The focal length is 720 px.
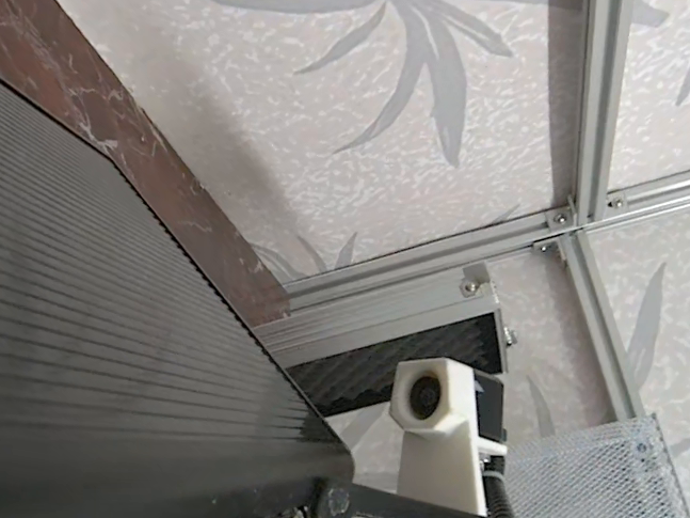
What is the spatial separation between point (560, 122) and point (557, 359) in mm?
265

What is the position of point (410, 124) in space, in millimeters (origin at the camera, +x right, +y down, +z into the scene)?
(60, -124, 756)

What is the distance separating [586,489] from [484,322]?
33.9cm

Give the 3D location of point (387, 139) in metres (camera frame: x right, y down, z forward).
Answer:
(0.038, -0.113, 0.772)

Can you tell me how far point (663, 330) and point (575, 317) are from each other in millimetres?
94

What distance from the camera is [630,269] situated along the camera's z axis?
0.916 metres

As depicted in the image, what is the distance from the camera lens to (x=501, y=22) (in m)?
0.665

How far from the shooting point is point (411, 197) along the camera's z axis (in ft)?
2.865

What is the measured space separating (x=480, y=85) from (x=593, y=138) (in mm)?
132

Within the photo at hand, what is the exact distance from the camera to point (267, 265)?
2.864 feet

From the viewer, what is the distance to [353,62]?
0.666m

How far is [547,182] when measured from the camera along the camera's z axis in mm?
893

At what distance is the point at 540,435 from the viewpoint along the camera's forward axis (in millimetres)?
869

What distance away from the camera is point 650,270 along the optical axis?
2.991 ft

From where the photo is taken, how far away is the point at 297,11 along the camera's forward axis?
60.5cm

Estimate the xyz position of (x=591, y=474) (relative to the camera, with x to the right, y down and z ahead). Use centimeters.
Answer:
(25.2, 21.5, 78.0)
